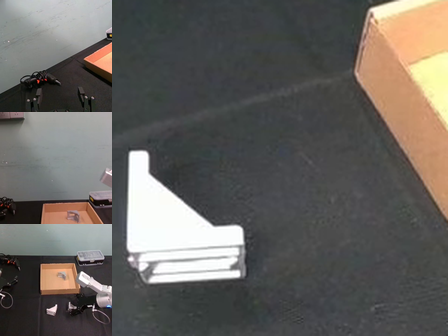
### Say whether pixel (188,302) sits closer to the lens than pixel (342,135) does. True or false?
True

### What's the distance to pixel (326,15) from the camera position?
30.6 cm

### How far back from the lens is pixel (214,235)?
19.8 cm

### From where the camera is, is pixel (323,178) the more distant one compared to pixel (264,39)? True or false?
False

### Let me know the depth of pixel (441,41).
28.6 cm

